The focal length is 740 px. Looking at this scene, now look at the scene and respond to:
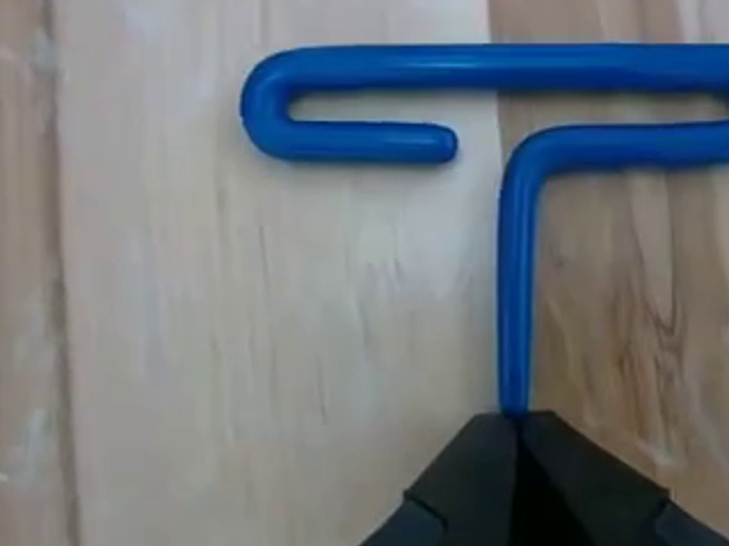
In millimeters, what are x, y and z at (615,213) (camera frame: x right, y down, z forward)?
(33, -8, 96)

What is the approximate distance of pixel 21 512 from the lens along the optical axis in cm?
11.0

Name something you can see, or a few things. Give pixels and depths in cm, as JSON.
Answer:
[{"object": "small blue T-handle key", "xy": [517, 241], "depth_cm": 9.5}]

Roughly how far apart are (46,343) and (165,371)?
0.018m

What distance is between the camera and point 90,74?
11.3 centimetres

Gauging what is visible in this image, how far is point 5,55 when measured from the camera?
0.380 feet

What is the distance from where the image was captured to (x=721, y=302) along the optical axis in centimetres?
9.4

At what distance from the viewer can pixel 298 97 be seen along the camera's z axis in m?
0.107

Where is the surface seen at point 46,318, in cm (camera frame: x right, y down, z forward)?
(-4.5, 0.7, 11.1)

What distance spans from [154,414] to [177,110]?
4.3 cm

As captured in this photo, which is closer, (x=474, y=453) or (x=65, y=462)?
(x=474, y=453)

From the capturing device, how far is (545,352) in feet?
0.317

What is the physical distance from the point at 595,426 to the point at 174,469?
58mm

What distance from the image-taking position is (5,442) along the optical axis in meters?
0.111

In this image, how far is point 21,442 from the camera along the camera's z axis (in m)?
0.110

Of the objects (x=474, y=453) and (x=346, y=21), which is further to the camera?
(x=346, y=21)

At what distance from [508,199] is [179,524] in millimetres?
64
